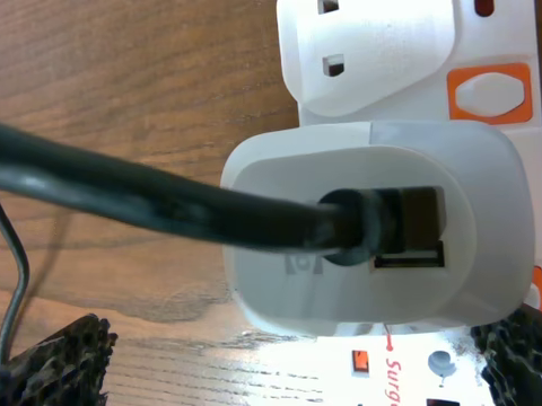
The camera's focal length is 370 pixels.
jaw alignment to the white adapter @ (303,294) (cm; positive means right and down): 0.6, -1.9
